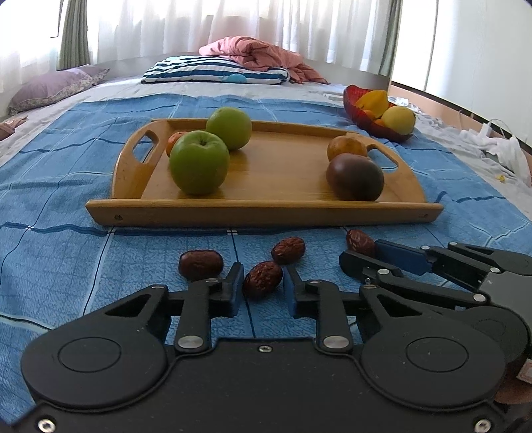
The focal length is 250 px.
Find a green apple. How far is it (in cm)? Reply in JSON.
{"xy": [200, 155], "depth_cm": 20.1}
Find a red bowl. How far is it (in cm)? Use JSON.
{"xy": [351, 94], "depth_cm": 58.5}
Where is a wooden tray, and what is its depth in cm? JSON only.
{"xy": [276, 184], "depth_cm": 26.6}
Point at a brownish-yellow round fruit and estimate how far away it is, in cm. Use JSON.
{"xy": [340, 145], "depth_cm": 28.1}
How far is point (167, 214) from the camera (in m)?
0.19
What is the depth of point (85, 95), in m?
0.76
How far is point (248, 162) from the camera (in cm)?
30.1
